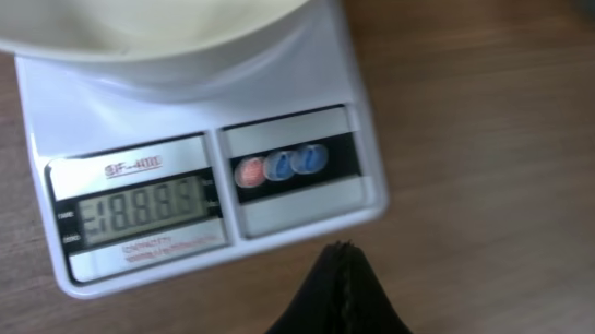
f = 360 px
[INFO] the display width (real): 0.019 metres
